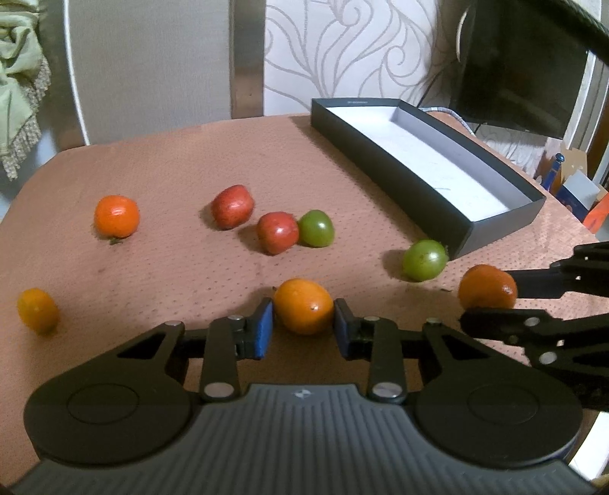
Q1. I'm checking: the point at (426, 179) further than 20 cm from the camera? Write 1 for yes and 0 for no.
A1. 1

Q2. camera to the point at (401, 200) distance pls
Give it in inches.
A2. It's 10.4 in away.

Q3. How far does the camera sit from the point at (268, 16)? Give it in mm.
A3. Maybe 395 mm.

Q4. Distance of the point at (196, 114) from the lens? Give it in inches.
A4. It's roughly 17.2 in from the lens.

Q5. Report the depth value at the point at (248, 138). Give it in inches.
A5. Around 14.2 in.

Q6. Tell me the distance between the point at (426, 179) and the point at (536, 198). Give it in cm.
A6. 14.7 cm or so.

